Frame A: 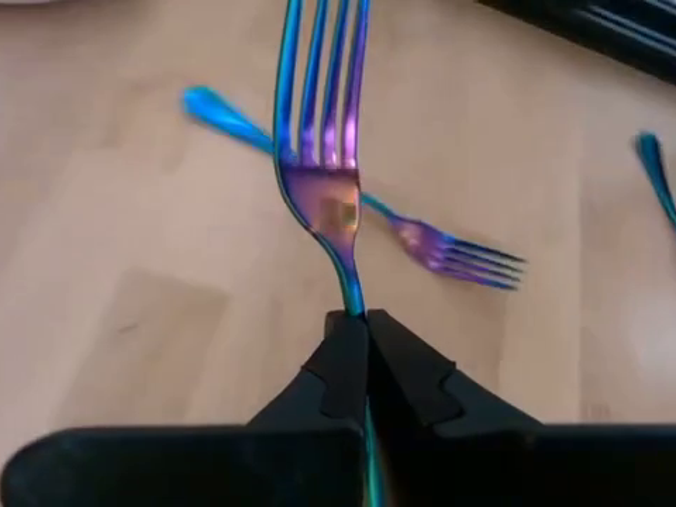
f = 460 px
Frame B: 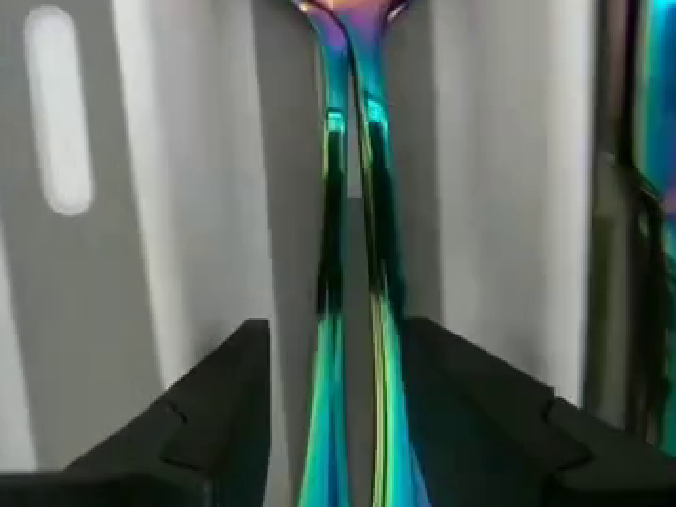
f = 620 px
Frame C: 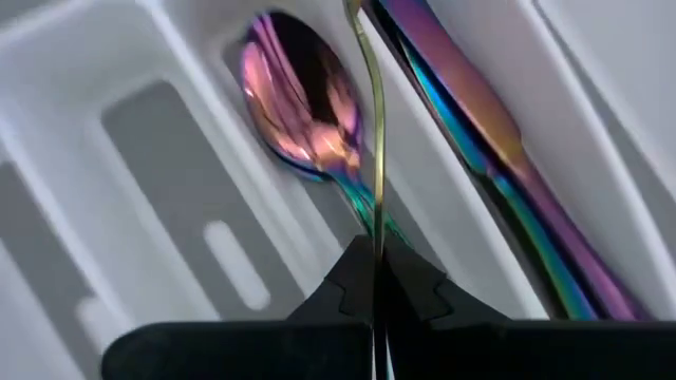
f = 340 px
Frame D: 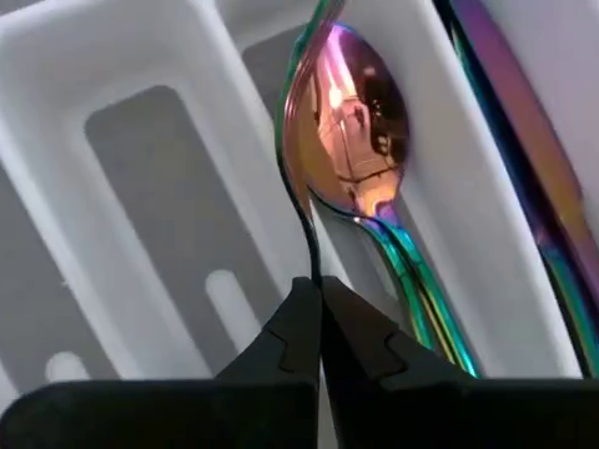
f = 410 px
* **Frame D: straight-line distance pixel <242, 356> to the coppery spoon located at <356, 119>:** 9.1 centimetres
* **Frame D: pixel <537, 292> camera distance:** 13.5 centimetres
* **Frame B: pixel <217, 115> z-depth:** 10.4 centimetres
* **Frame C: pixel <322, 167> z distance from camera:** 13.5 centimetres
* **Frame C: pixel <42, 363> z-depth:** 13.8 centimetres
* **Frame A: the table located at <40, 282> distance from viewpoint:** 19.1 centimetres
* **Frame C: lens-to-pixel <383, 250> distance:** 9.3 centimetres
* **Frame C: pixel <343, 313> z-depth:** 6.0 centimetres
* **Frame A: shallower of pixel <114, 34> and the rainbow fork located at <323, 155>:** the rainbow fork located at <323, 155>
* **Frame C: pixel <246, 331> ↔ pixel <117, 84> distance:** 15.3 centimetres
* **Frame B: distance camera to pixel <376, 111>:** 10.4 centimetres
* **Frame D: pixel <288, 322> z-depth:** 7.8 centimetres
